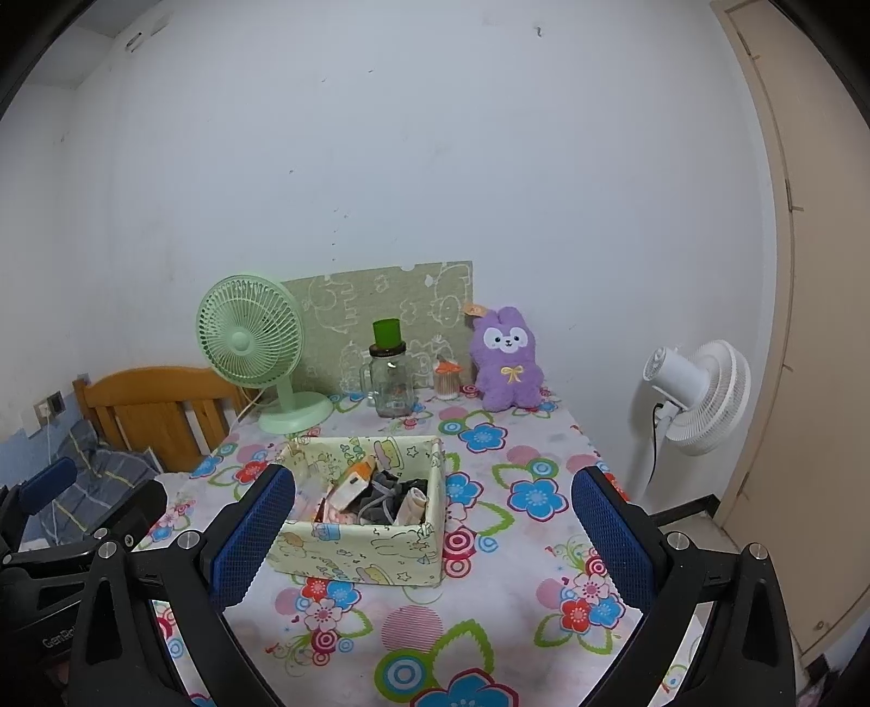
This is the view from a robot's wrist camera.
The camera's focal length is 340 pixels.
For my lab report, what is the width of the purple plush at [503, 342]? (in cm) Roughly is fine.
12 centimetres
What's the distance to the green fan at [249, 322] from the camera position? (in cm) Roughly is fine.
50 centimetres
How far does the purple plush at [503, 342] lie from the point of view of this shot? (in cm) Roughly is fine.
65 centimetres
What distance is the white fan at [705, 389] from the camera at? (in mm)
574 millimetres
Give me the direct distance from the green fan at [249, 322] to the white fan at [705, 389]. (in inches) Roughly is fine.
37 inches
